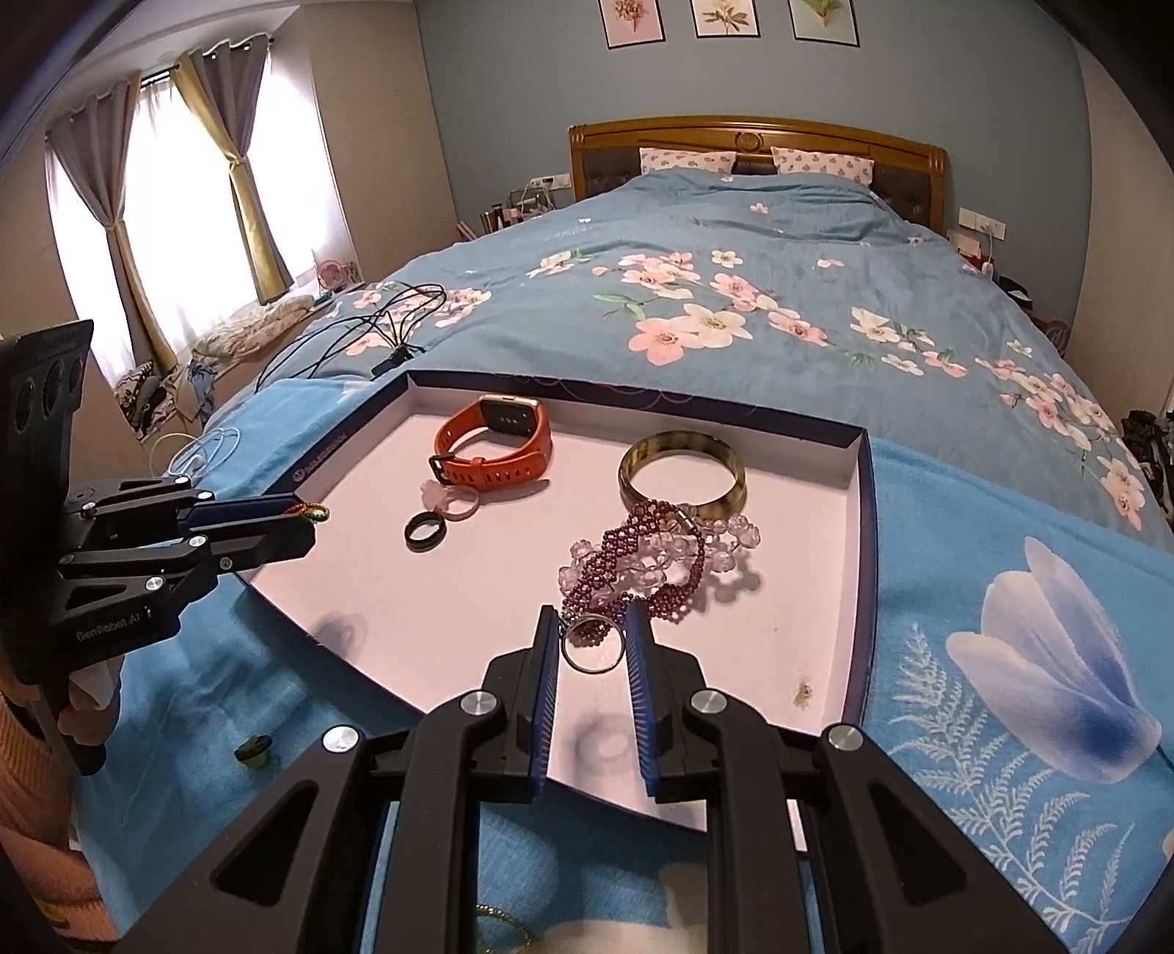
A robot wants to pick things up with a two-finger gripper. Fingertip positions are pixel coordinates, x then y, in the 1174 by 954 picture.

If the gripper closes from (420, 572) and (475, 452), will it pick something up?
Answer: Yes

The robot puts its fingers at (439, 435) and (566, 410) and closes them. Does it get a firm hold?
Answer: No

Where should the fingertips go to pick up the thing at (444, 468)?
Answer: [[431, 451], [564, 436]]

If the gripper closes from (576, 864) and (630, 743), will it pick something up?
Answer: Yes

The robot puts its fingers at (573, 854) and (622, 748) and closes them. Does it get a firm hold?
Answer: Yes

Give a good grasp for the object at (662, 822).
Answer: [[606, 845], [638, 775]]

